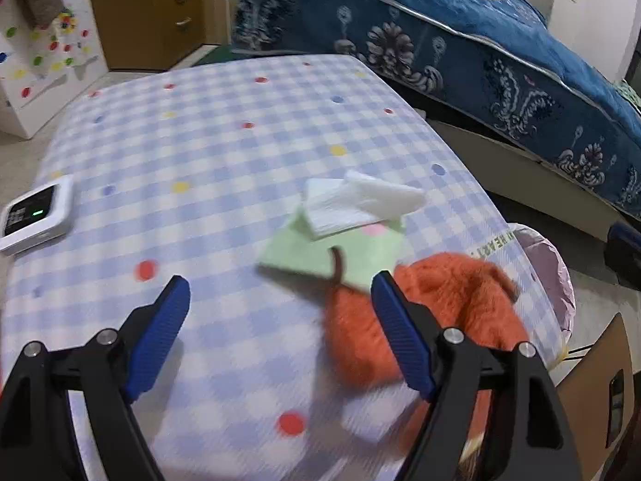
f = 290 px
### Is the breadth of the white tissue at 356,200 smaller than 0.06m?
Yep

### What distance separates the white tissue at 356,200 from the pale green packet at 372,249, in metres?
Somewhere around 0.032m.

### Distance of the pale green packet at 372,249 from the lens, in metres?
Its depth is about 0.159m.

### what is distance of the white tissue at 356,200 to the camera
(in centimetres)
It's 17.3cm away.

